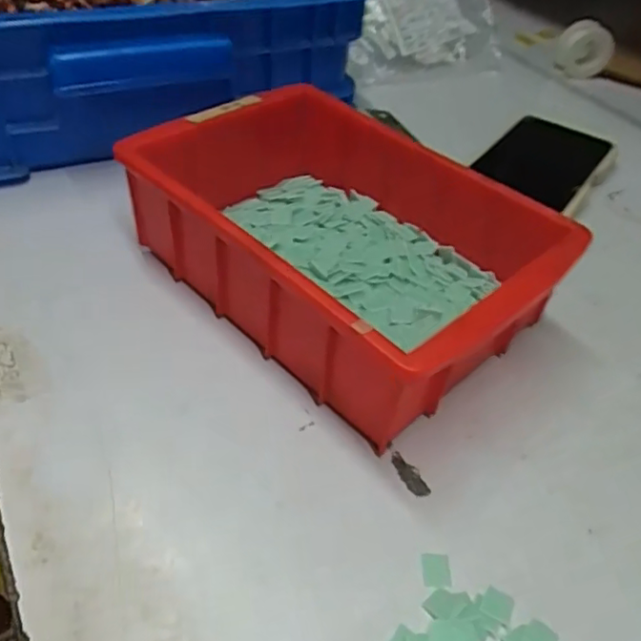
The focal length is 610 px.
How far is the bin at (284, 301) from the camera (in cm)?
30.8
